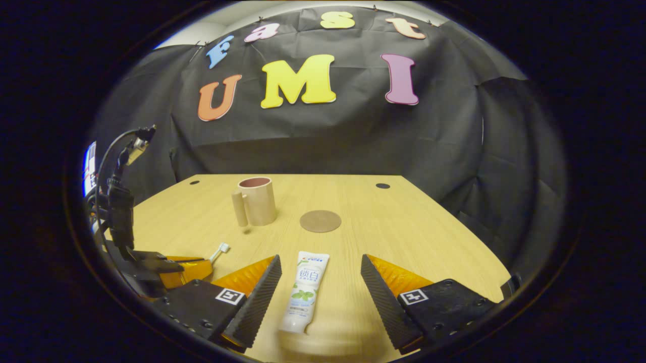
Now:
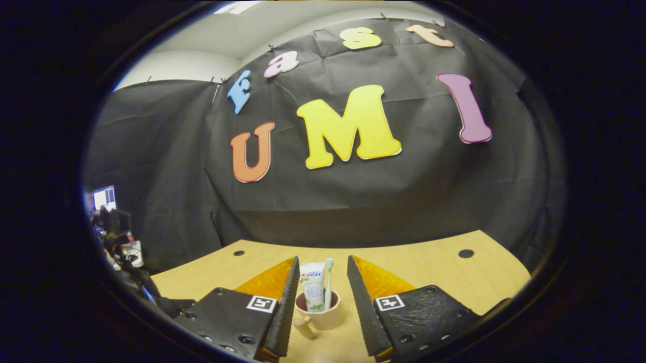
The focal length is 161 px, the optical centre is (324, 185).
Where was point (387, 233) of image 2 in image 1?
[316, 161]
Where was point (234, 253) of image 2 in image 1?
[190, 183]
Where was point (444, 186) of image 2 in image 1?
[365, 129]
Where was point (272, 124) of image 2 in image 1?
[240, 76]
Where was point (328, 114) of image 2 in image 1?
[286, 70]
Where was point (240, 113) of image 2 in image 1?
[214, 68]
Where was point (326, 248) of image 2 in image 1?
[268, 174]
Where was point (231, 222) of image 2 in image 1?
[188, 157]
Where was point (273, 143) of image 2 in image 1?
[237, 90]
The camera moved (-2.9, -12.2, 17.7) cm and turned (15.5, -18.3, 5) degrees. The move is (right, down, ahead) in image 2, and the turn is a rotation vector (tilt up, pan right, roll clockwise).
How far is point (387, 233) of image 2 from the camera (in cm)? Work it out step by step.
Match in image 1: (316, 161)
Lens distortion: too large to triangulate
Depth ≈ 50.2 cm
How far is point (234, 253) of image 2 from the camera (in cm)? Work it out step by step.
Match in image 1: (190, 183)
Lens distortion: too large to triangulate
Depth ≈ 58.1 cm
